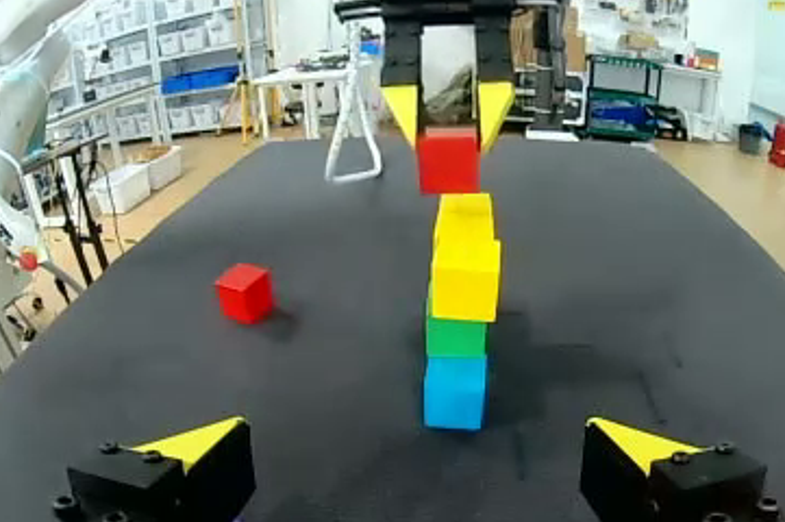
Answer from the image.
> Does the red cube near column 242, row 290 have to move farther from or closer to the camera to get to the yellow cube near column 466, row 270? Return JSON.
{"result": "closer"}
> Taking the red cube near column 242, row 290 as the fixed target, in which direction, right or left, must the yellow cube near column 466, row 270 travel within the frame? Return JSON.
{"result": "left"}
> In this gripper camera view, is the yellow cube near column 466, row 270 narrow enough to fit between fingers that open to 6cm? Return JSON.
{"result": true}
